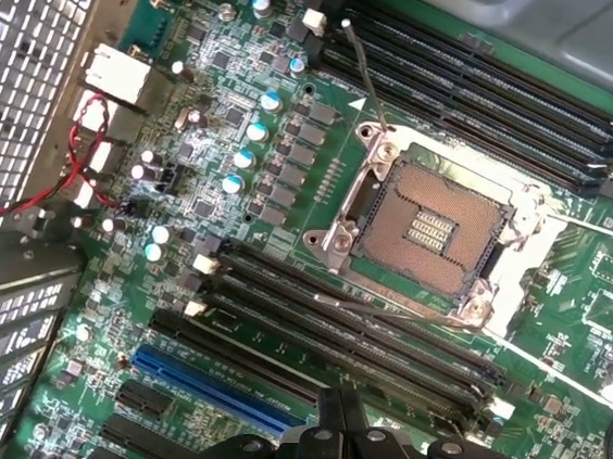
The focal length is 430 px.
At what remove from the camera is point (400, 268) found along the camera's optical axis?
0.662ft

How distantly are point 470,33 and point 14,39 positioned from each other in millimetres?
180

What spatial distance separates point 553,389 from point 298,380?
0.124 m

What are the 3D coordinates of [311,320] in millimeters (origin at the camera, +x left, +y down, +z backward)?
(-2, 44, -206)

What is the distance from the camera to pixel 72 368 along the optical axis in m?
0.212

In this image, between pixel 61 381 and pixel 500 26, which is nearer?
pixel 500 26

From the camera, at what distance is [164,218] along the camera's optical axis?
0.681 ft

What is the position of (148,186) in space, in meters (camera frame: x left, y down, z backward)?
(0.077, -0.021, -0.207)

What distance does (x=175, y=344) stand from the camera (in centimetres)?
21.2

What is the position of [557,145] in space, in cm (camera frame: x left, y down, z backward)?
(-11.2, -3.7, -19.1)

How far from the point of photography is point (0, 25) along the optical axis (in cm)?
13.2

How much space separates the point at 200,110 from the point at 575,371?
219mm

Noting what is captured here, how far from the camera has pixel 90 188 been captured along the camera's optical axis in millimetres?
191

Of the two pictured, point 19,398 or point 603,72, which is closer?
point 603,72

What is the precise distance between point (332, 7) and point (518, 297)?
0.150m

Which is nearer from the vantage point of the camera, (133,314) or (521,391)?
(521,391)

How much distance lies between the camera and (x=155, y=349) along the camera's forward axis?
0.211 meters

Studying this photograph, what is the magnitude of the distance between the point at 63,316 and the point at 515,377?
0.227 meters

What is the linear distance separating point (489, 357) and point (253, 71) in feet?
0.581

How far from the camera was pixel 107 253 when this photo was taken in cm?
21.0

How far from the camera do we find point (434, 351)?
202mm
